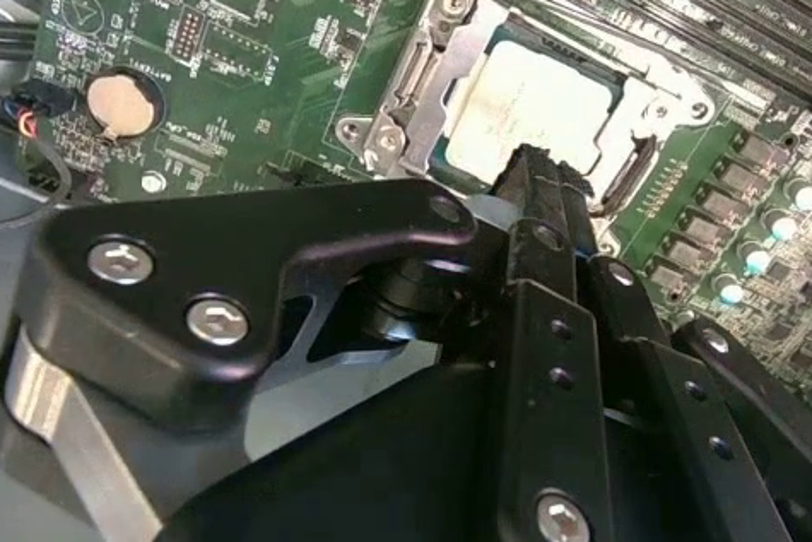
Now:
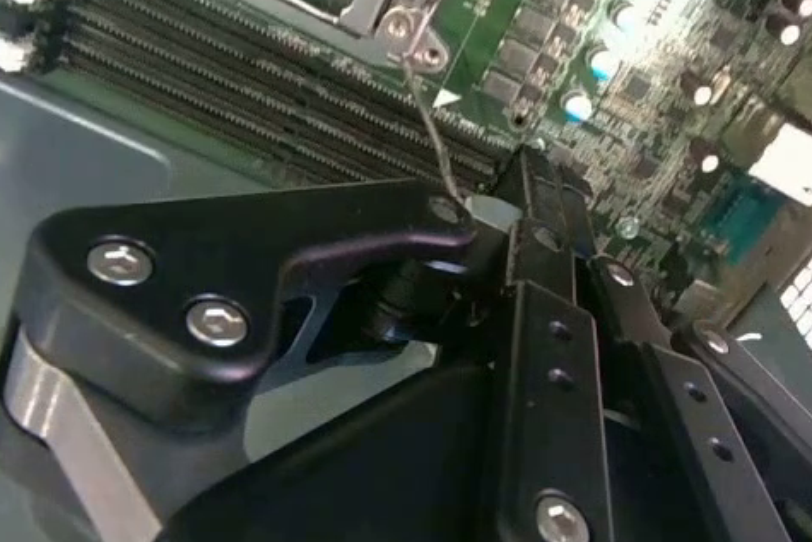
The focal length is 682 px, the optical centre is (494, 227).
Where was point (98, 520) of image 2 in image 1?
on the gripper
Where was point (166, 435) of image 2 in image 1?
on the gripper
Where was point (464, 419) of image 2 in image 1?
on the gripper
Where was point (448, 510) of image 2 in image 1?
on the gripper
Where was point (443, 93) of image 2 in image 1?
hidden
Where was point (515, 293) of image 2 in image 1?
on the gripper
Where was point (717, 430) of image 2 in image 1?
on the gripper
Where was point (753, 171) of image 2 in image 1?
out of view
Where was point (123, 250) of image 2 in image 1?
on the gripper
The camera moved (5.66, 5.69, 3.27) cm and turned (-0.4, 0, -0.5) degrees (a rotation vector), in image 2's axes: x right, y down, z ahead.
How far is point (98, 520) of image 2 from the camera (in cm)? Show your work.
In image 1: it moves with the camera, so can't triangulate
Depth ≈ 6.7 cm
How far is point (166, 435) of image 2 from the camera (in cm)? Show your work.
In image 1: it moves with the camera, so can't triangulate
Depth ≈ 6.7 cm
